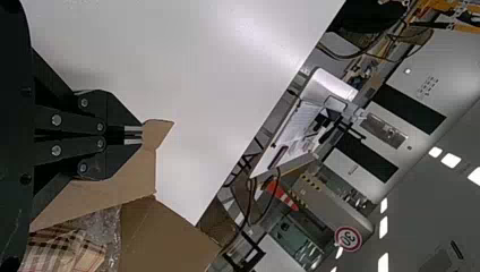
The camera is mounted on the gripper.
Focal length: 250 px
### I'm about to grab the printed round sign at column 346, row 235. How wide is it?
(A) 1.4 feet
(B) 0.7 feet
(A) 1.4 feet

